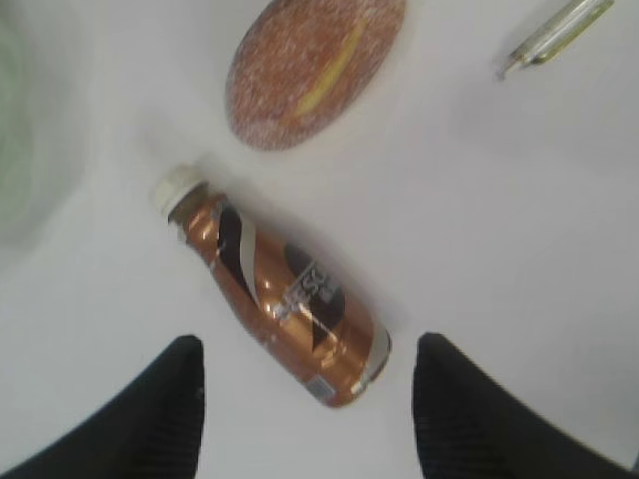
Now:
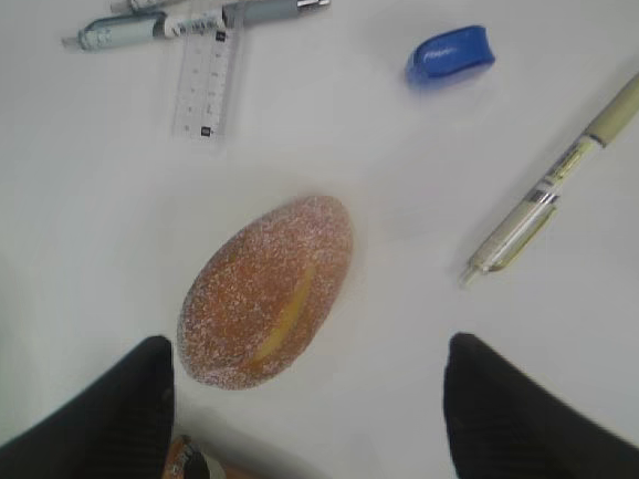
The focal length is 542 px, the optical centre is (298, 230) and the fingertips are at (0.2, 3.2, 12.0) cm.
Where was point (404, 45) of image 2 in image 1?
out of view
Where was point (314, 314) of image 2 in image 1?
[356, 71]
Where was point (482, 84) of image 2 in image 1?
out of view
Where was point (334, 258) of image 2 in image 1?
[384, 18]
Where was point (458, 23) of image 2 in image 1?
out of view
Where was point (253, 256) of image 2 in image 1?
[308, 3]
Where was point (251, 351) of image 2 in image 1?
[292, 103]
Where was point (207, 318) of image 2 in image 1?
[256, 62]
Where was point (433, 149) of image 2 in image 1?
out of view
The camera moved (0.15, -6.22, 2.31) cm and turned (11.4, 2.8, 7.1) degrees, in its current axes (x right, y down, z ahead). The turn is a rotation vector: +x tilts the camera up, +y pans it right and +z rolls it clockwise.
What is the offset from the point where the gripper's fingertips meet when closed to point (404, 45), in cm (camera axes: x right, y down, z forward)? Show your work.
In image 1: out of view, so can't triangulate
Estimated depth: about 28.3 cm
Right of the camera = (x - centre x) * depth / focal length = (404 - 298) * 28.3 / 542 = 5.5 cm
Down from the camera = (y - centre y) * depth / focal length = (45 - 230) * 28.3 / 542 = -9.7 cm
From the fingertips = (right, down, depth) - fingertips = (5.5, -9.7, 28.3) - (0.2, 3.2, 12.0) = (5.3, -12.9, 16.3) cm
Between the fingers? no
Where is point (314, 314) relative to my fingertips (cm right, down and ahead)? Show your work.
In image 1: (356, 71)
Lens distortion: small
Corrected for the turn = (356, 71) rotated by (-11.4, -2.8, -7.1) degrees = (315, 179)
Disparity in y = 179 - 314 = -135 px
Pixels from centre = 179 - 230 = -51 px
Depth = (focal length * move down - pixels from centre * move ahead) / disparity = (542 * (-6.22) - (-51) * 2.31) / (-135) = (-3371.24 - (-117.81)) / (-135) = -3253.43 / (-135) = 24.1 cm
Right of the camera = (x - centre x) * depth / focal length = (314 - 298) * 24.1 / 542 = 0.7 cm
Down from the camera = (y - centre y) * depth / focal length = (314 - 230) * 24.1 / 542 = 3.7 cm
From the fingertips = (right, down, depth) - fingertips = (0.7, 3.7, 24.1) - (0.2, 3.2, 12.0) = (0.5, 0.5, 12.1) cm
Between the fingers? no
